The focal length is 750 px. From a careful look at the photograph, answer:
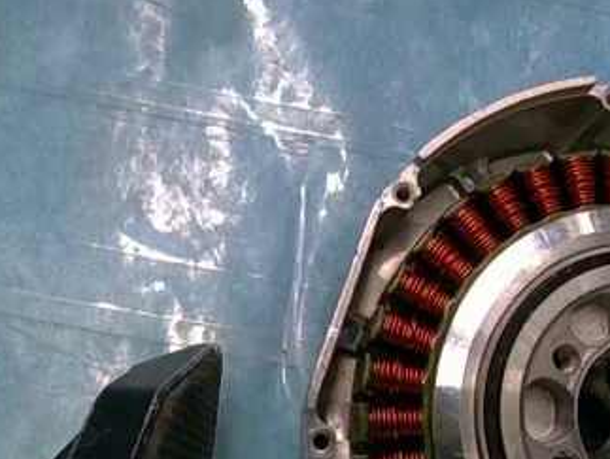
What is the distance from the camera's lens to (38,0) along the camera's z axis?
137mm

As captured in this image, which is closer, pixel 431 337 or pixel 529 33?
pixel 431 337

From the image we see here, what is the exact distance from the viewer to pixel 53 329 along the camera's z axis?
0.397 ft

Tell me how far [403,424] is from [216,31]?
0.080m

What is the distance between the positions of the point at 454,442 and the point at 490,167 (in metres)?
0.042

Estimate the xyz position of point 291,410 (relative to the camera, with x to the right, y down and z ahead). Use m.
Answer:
(-0.002, 0.030, 0.121)

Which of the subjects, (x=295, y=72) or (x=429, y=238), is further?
(x=295, y=72)

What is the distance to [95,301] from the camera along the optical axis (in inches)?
4.85

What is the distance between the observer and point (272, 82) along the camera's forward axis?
138mm

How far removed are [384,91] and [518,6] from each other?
34 millimetres

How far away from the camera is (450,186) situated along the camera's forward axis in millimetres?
112

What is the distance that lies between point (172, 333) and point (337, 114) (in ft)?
0.160

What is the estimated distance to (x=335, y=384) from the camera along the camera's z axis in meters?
0.103

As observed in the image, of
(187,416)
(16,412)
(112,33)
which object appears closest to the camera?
(187,416)

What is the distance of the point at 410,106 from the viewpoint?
5.52 inches

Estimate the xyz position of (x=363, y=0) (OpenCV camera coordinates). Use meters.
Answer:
(0.011, -0.043, 0.145)

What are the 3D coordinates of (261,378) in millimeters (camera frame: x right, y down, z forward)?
(-7, 25, 122)

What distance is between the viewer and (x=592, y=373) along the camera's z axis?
0.102 meters

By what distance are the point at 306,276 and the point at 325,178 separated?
0.018m

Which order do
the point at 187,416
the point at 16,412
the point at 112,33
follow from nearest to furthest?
1. the point at 187,416
2. the point at 16,412
3. the point at 112,33

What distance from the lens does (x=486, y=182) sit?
0.110m

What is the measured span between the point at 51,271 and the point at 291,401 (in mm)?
45

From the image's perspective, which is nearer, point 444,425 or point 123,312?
point 444,425
